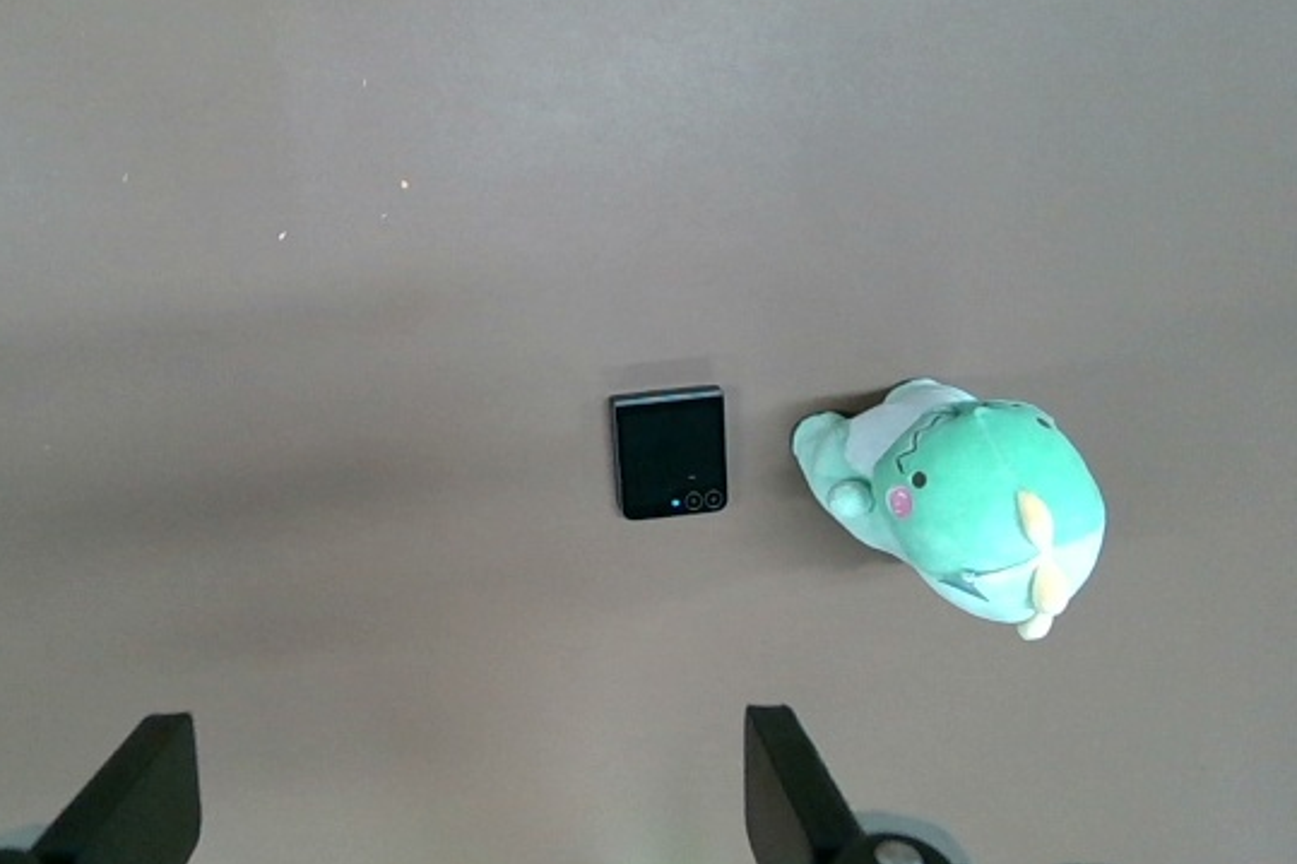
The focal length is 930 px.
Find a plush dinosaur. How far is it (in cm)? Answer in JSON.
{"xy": [973, 492], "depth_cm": 43.4}
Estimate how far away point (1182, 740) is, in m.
0.67
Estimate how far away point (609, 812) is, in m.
0.67
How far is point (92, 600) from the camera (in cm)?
61.3
